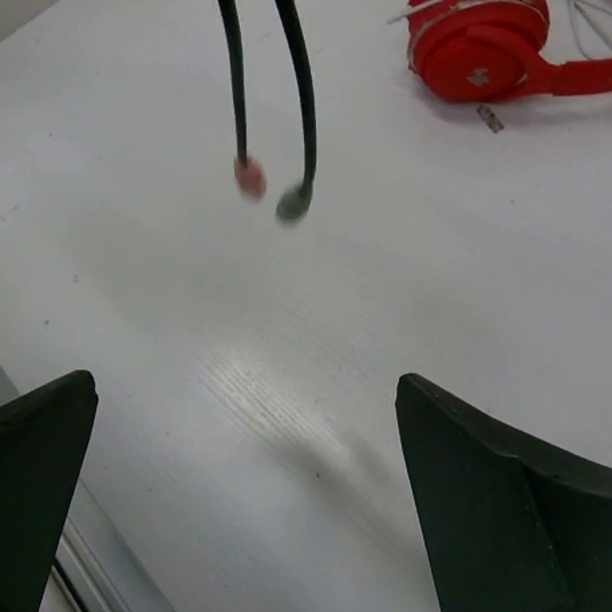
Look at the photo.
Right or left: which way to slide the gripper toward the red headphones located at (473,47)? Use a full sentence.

Relative to the gripper, the red headphones located at (473,47) is on the right.

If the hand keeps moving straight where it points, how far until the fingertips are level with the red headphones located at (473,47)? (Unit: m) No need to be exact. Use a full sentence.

Depth-wise, along the approach, the red headphones located at (473,47) lies in front of the fingers by 0.28 m.

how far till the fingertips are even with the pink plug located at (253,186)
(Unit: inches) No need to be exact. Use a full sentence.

The pink plug located at (253,186) lies ahead of the gripper tips, along the gripper axis, by 10 in.

